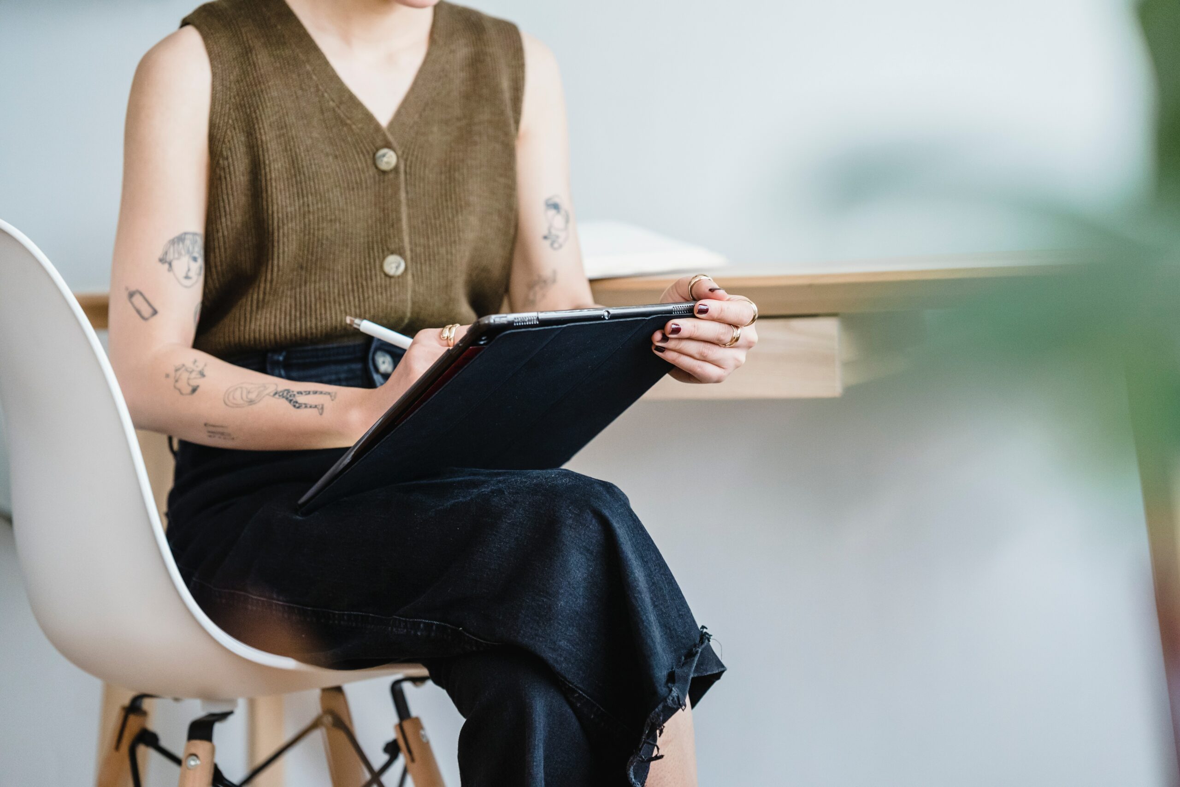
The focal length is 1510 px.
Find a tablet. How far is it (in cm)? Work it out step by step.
Pixel: (508, 397)
Opposite edges: (298, 503), (692, 311)
Apparent size = √((692 − 298)² + (503 − 311)²) = 438 px
Actual size ≈ 27.5 cm
Distance from the camera = focal length × actual size / apparent size = 1510 × 27.5 / 438 = 94.8 cm
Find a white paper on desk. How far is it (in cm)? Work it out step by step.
Pixel: (639, 251)
Opposite edges: (582, 245), (727, 262)
Apparent size = √((727 − 582)² + (262 − 245)²) = 146 px
Actual size ≈ 13.5 cm
Distance from the camera = focal length × actual size / apparent size = 1510 × 13.5 / 146 = 139.6 cm
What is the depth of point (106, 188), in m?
1.685
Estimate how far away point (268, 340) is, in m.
1.144
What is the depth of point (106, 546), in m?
0.990
